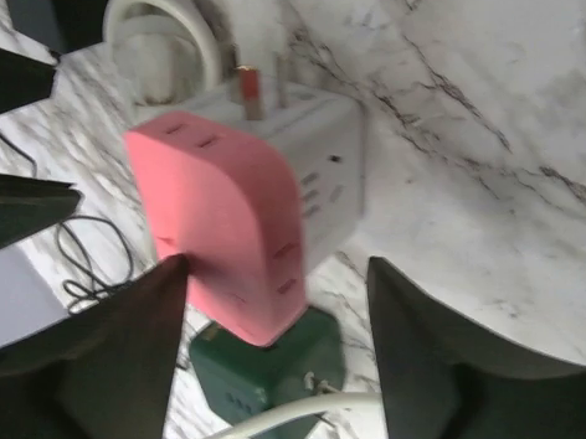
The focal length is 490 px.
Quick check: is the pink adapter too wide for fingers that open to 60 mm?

Yes.

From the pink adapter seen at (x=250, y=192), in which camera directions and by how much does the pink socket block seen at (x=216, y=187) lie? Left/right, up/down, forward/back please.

9 mm left, then 1 mm up, then 5 mm forward.

